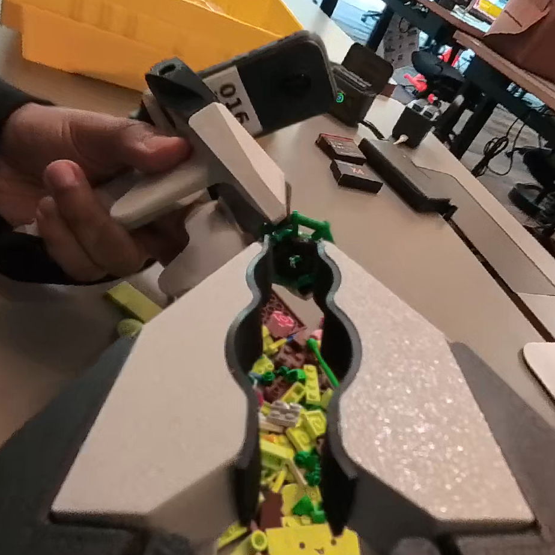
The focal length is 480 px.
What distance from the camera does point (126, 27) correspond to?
0.46 m

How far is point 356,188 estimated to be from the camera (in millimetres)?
554

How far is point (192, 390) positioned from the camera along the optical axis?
8.3 cm

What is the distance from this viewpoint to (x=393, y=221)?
52.9 centimetres

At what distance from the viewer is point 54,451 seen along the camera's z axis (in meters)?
0.07

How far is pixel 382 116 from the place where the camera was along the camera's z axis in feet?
2.69

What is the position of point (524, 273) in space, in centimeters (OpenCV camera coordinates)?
(29.8, -0.4, 56.9)

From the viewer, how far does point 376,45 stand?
11.050ft

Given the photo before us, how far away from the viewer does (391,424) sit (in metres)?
0.07

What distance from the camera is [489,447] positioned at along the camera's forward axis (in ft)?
0.23

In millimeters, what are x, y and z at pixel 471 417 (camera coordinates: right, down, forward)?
(32, 23, 76)

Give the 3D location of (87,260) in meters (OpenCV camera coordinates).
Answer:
(-0.088, -0.008, 0.231)
